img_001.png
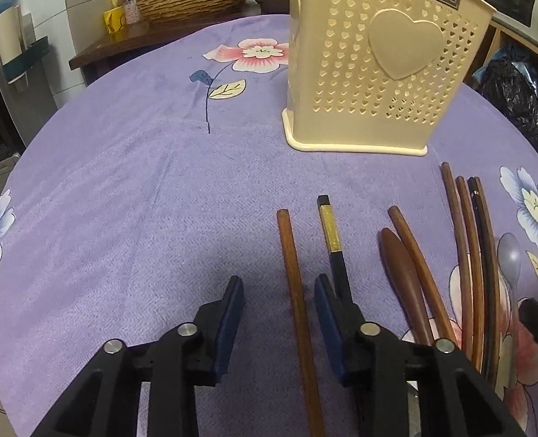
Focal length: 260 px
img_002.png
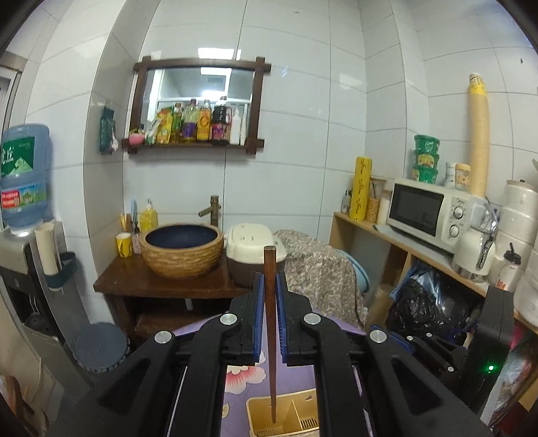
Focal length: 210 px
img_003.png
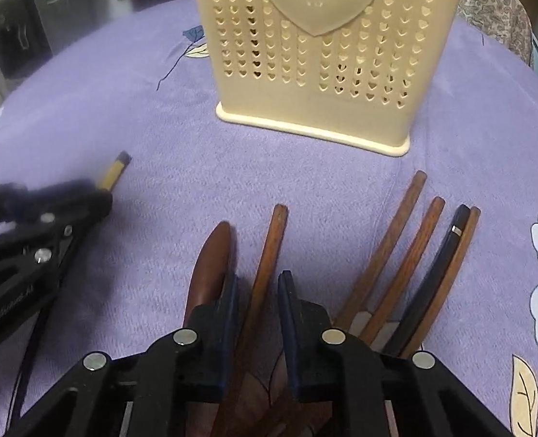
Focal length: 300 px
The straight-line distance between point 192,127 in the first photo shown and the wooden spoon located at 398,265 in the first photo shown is 7.5 inches.
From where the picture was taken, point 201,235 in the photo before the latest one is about 39.6 inches away.
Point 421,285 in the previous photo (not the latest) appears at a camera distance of 24.9 inches.
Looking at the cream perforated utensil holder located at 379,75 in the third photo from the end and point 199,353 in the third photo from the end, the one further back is the cream perforated utensil holder located at 379,75 in the third photo from the end.
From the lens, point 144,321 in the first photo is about 4.5 inches away.
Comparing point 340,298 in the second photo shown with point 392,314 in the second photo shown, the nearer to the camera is point 392,314 in the second photo shown.
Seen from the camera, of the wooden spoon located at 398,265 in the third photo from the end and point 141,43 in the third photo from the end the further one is point 141,43 in the third photo from the end.
